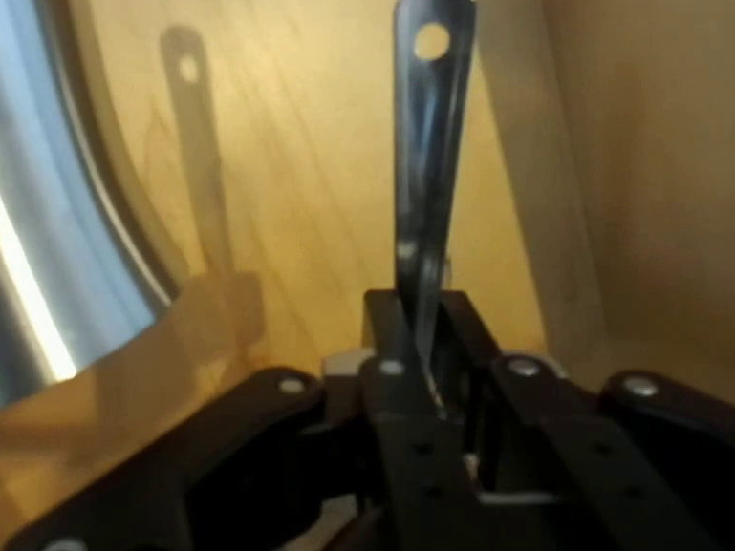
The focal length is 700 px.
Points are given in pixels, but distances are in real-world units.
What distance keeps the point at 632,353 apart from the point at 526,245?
0.07m

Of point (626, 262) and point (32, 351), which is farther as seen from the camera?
point (626, 262)

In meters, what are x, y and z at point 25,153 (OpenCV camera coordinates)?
(-0.055, -0.020, 0.107)

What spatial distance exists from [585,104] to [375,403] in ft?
0.60

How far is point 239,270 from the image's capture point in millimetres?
208

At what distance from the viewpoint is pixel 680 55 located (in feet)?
0.74

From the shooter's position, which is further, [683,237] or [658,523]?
[683,237]

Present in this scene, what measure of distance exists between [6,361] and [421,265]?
0.275 feet

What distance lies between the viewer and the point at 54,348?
0.11 m

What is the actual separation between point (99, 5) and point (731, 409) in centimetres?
16.2

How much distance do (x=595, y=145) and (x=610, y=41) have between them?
1.55 inches

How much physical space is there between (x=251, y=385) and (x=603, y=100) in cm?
18.6

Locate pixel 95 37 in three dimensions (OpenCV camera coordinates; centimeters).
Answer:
(-6.9, -6.1, 17.0)

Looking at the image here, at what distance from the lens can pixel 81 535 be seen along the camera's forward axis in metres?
0.08

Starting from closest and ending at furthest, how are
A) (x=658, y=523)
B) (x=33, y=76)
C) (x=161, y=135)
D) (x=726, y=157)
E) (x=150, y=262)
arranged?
(x=658, y=523) < (x=33, y=76) < (x=150, y=262) < (x=161, y=135) < (x=726, y=157)

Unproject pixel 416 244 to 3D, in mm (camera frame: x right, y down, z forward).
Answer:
(10, -6, 148)

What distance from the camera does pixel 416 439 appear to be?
0.10 metres

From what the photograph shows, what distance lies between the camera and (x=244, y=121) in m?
0.20

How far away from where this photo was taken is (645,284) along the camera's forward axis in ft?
0.92

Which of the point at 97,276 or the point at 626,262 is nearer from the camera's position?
the point at 97,276

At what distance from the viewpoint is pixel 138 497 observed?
3.55 inches

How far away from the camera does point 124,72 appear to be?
0.577 ft

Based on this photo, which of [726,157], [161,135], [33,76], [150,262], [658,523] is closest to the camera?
[658,523]
